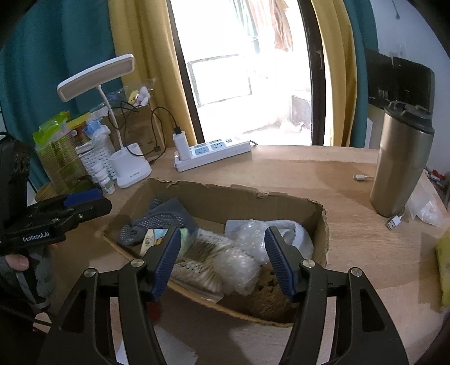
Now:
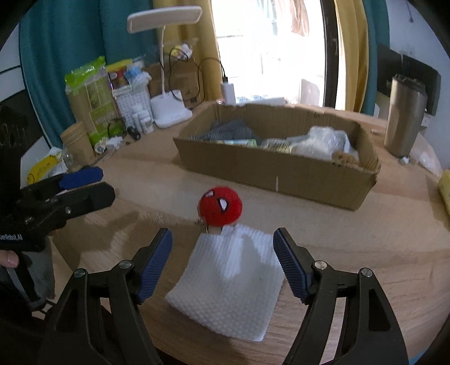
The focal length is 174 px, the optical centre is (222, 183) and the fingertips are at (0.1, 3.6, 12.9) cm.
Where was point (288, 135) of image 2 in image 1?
[229, 218]
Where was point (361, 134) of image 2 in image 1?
[321, 219]
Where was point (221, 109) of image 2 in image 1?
[157, 184]
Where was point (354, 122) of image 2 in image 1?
[314, 204]
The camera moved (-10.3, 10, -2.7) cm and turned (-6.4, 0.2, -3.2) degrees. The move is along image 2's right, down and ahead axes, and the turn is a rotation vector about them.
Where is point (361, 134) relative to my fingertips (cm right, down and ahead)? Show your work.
In image 1: (321, 219)
Lens distortion: too large to triangulate
Depth by eye ≈ 18.4 cm
Right of the camera ≈ 20.1 cm
Down from the camera ≈ -7.1 cm
From the fingertips = (right, down, depth) − fingertips = (20.1, -7.1, 18.4) − (0.1, 3.6, 12.9) = (20.0, -10.7, 5.5) cm
Between the fingers? no
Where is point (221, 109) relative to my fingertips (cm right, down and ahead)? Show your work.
In image 1: (157, 184)
Lens distortion: small
With the camera's turn undone = (157, 184) rotated by (6.4, -0.2, 3.2) degrees = (156, 161)
Parallax in x = 156 − 221 = -65 px
Pixels from centre = 156 − 222 = -66 px
Depth = (focal length × move right − pixels from centre × move ahead) ÷ parallax = (174 × (-10.3) − (-66) × (-2.7)) ÷ (-65) = (-1792.2 − 178.2) ÷ (-65) = -1970.4 ÷ (-65) = 30.3 cm
Right of the camera ≈ -0.2 cm
Down from the camera ≈ -13.8 cm
From the fingertips = (right, down, depth) − fingertips = (-0.2, -13.8, 30.3) − (0.1, 3.6, 12.9) = (-0.3, -17.4, 17.4) cm
Between the fingers? no
